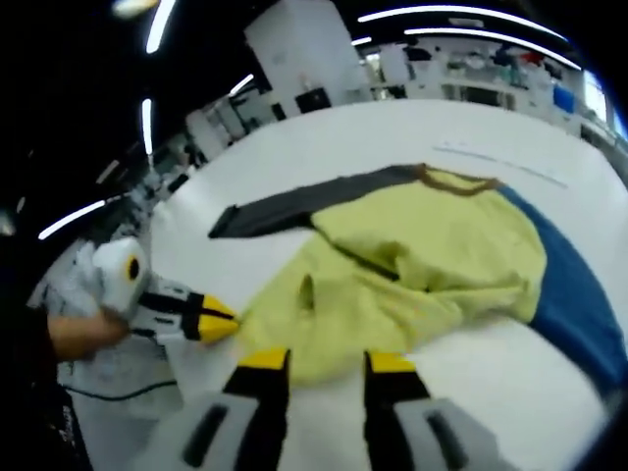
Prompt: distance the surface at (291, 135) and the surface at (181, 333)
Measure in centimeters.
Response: 78 cm

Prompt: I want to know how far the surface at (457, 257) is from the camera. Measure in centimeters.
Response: 16 cm

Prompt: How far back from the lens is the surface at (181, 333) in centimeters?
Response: 16 cm

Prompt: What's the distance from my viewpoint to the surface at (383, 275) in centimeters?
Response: 19 cm

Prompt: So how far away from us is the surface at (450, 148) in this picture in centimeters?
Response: 31 cm

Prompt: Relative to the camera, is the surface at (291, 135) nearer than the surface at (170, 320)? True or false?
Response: false

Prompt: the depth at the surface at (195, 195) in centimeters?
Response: 73 cm

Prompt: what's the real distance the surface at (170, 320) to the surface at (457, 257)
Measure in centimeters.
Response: 29 cm

